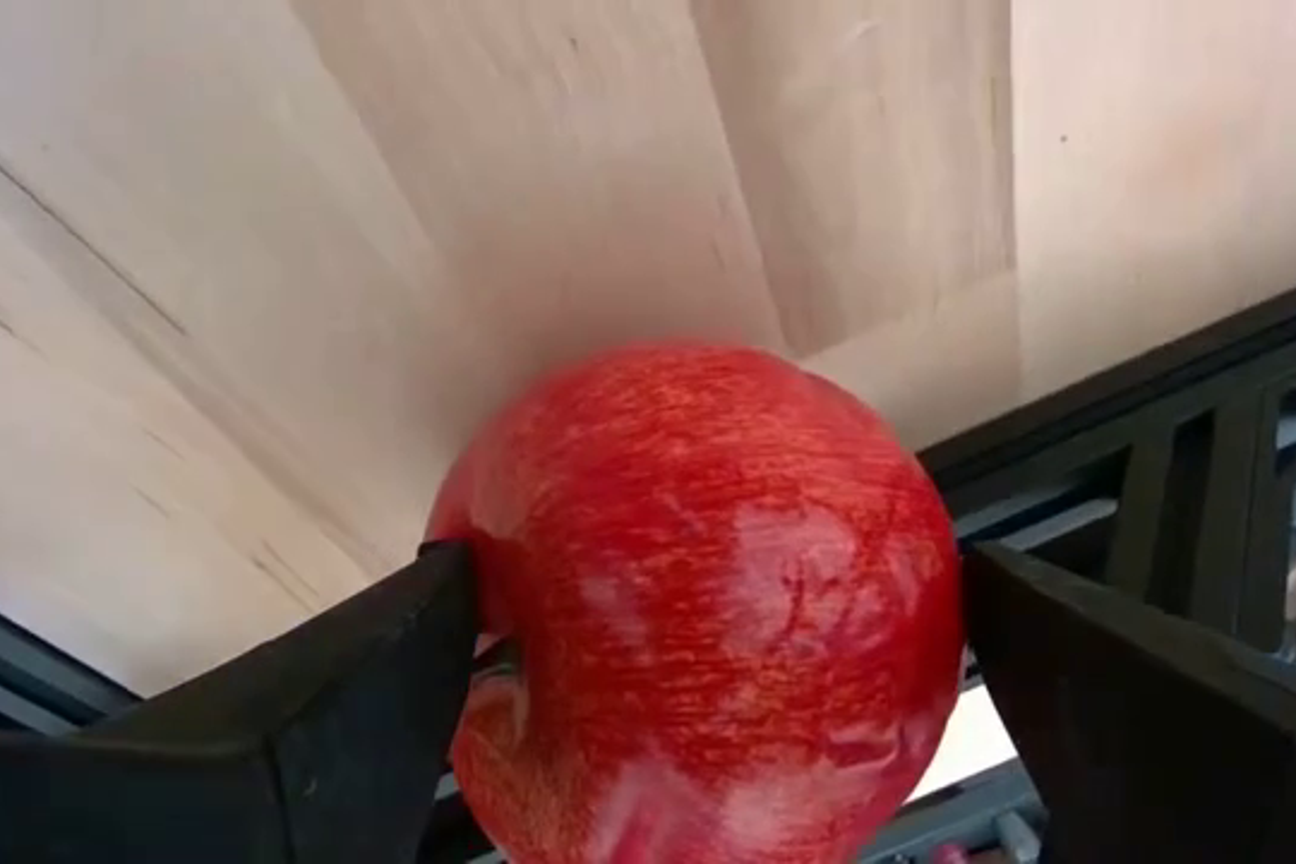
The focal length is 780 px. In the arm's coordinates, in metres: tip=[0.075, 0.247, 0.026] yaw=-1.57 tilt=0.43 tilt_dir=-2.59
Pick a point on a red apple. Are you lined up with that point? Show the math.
Red apple: pixel (702, 598)
Where the gripper would land: (734, 570)
Error right in the picture: about -0.009 m
Error up in the picture: about 0.015 m (as if seen from straight overhead; perspective puts the point's pixel below the landing spot)
Picture right, in the arm's axes = (cos(yaw), sin(yaw)) = (cos(-1.57), sin(-1.57)) = (0.001, -1.000)
Picture up, in the arm's axes = (-sin(yaw), cos(yaw)) = (1.000, 0.001)
Move = error right * picture right + error up * picture up = -0.009 * (0.001, -1.000) + 0.015 * (1.000, 0.001) = (0.015, 0.009) m
Target = tip + move = (0.075, 0.247) + (0.015, 0.009) = (0.090, 0.256) m
Length of the move = sqrt(0.015^2 + 0.009^2) = 0.017 m
Lined up (within 0.02 m)? 0.017 < 0.02, so yes
